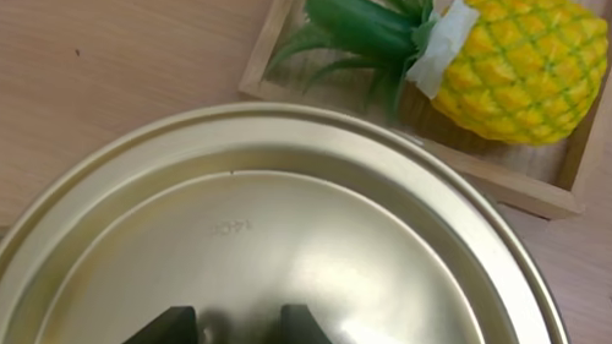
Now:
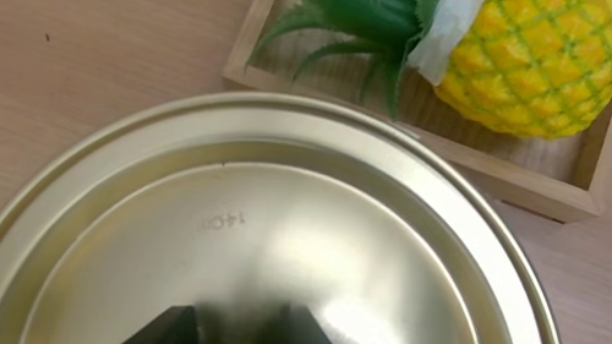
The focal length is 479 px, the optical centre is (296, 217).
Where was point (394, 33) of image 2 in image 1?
[394, 52]
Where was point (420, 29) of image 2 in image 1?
[416, 51]
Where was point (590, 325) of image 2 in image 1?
[573, 312]
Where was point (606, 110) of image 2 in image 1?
[586, 119]
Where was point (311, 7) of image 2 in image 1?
[319, 31]
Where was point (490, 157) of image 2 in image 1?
[481, 161]
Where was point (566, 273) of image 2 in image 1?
[551, 266]
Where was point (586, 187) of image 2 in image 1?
[569, 188]
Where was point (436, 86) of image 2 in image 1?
[432, 99]
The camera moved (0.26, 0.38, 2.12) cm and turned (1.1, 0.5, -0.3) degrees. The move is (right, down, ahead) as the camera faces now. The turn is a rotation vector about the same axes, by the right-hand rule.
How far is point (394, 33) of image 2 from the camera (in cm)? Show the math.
In image 1: (394, 52)
Lens distortion: small
Corrected for the turn = (394, 52) rotated by (-1.1, -0.5, 0.3) degrees = (390, 63)
Shift in y = 63 − 33 = 30 px
Pixels from centre = 63 − 217 = -154 px
Depth = (focal length × move down − pixels from centre × move ahead) ÷ shift = (479 × 0.38 − (-154) × 2.12) ÷ 30 = (182.02 − (-326.48)) ÷ 30 = 508.5 ÷ 30 = 16.9 cm
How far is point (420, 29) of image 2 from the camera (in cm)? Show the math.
In image 1: (416, 51)
Lens distortion: small
Corrected for the turn = (416, 51) rotated by (-1.1, -0.5, 0.3) degrees = (412, 62)
Shift in y = 62 − 29 = 33 px
Pixels from centre = 62 − 217 = -155 px
Depth = (focal length × move down − pixels from centre × move ahead) ÷ shift = (479 × 0.38 − (-155) × 2.12) ÷ 33 = (182.02 − (-328.6)) ÷ 33 = 510.62 ÷ 33 = 15.5 cm
